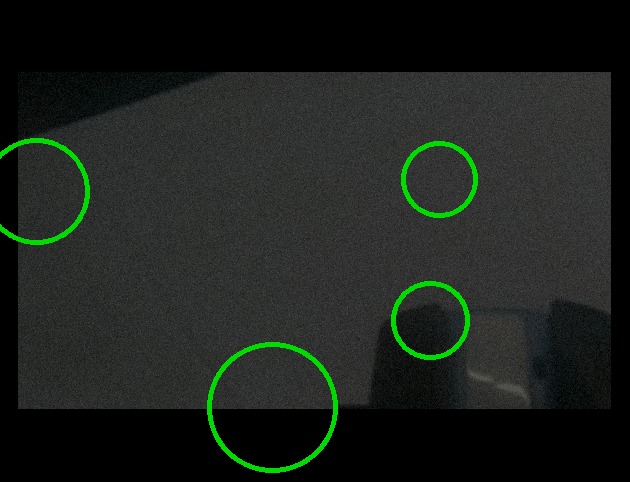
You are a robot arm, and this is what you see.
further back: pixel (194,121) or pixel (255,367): pixel (194,121)
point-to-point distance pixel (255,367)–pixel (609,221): 17.1 cm
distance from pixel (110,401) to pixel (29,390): 3.6 cm
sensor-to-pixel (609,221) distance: 32.2 cm
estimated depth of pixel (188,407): 28.0 cm
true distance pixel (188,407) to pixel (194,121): 23.0 cm
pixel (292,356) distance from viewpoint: 29.1 cm
